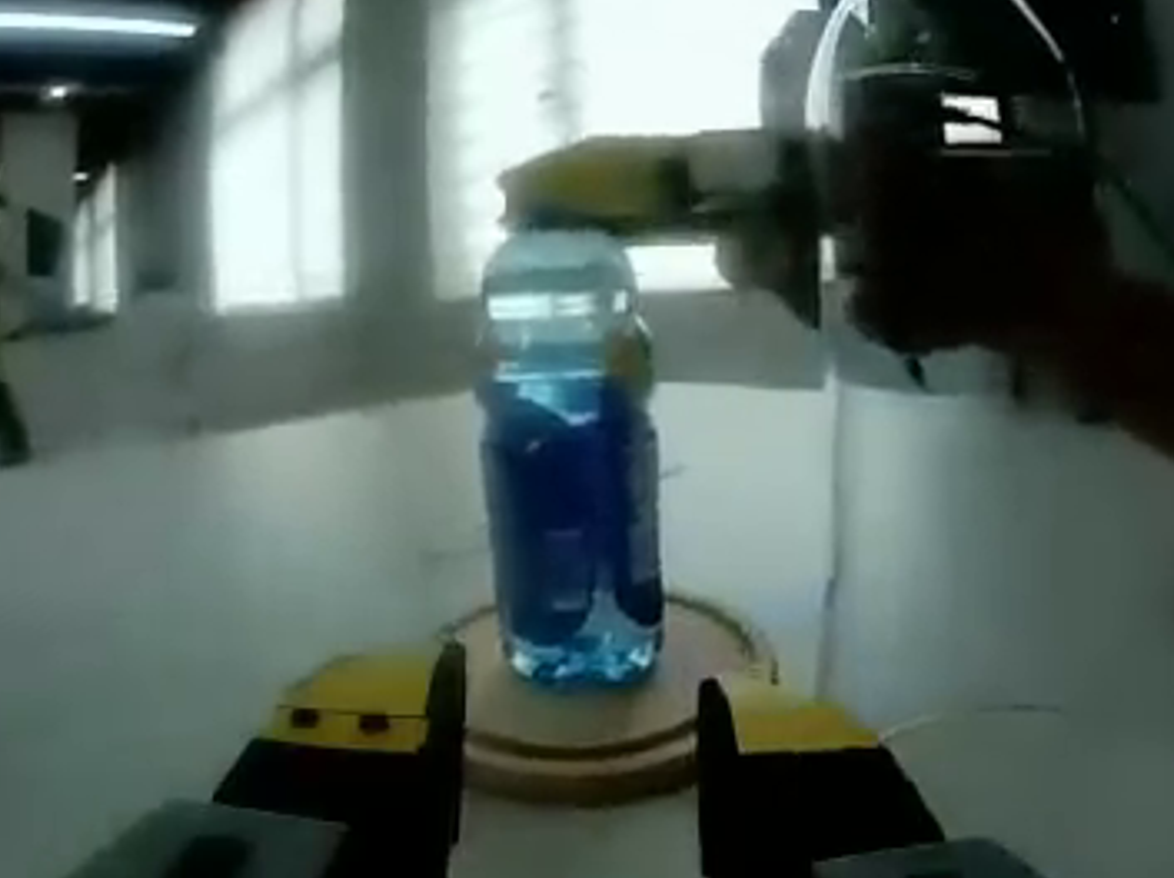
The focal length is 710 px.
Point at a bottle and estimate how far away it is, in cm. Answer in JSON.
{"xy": [567, 424], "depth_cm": 25.5}
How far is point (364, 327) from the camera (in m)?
2.640
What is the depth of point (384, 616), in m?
0.364
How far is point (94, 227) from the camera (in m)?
4.327
